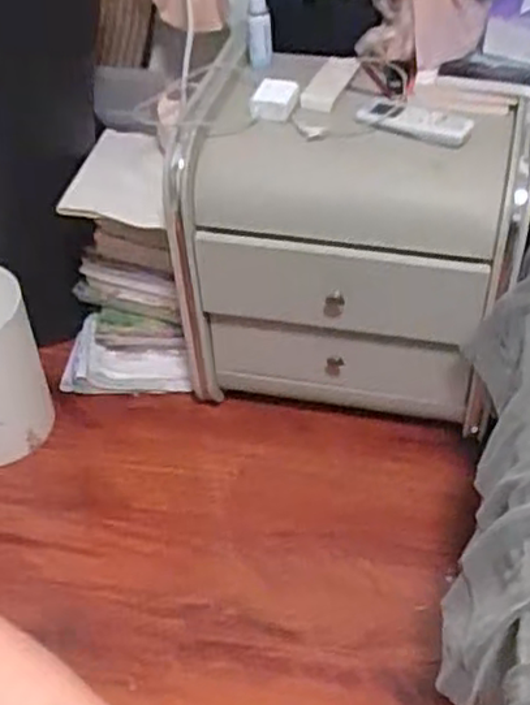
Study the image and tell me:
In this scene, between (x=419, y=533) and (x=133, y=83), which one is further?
(x=133, y=83)

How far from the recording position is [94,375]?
1.438 m

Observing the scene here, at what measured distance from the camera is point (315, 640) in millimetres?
1075

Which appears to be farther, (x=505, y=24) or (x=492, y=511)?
(x=505, y=24)

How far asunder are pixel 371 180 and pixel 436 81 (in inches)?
6.96

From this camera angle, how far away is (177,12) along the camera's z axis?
1281 mm

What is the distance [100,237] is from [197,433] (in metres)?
0.350

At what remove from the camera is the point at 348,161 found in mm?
1133

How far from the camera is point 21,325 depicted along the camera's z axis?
1188 millimetres

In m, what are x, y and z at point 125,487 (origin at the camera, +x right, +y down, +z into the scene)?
(-0.213, 0.210, 1.285)

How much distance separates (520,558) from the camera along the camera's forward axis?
30.91 inches

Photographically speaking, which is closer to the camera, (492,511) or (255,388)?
(492,511)

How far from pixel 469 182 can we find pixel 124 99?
1.908 ft

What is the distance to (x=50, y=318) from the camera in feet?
5.093

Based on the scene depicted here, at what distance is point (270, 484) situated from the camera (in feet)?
4.157

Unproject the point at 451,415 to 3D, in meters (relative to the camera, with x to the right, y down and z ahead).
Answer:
(0.282, 0.098, 1.255)

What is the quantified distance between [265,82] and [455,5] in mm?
272

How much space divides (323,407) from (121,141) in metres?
0.540

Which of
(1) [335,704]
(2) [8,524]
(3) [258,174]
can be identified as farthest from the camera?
(2) [8,524]

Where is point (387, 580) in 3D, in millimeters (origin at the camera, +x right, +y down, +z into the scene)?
(169, 317, 1124)

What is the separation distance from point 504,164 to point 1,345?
0.701 meters

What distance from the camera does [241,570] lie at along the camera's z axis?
3.821ft

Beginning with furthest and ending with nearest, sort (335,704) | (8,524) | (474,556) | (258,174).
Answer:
1. (8,524)
2. (258,174)
3. (335,704)
4. (474,556)
